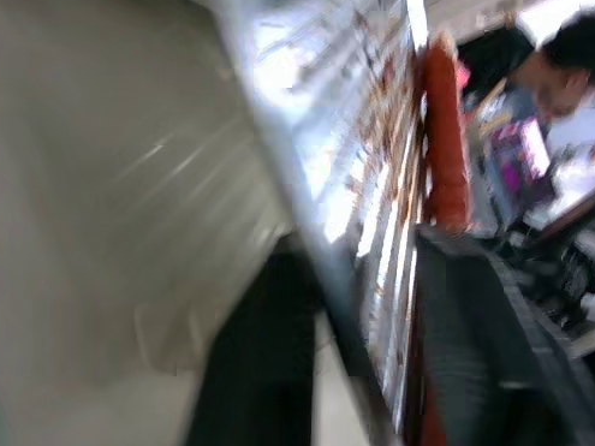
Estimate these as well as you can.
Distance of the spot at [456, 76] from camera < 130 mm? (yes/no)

no

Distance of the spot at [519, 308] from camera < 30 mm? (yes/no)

no

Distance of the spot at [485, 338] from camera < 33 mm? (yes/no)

no

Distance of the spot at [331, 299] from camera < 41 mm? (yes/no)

no

